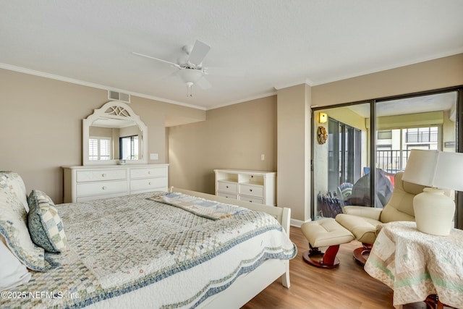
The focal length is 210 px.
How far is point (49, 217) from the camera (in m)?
1.104
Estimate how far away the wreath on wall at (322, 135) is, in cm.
363.9
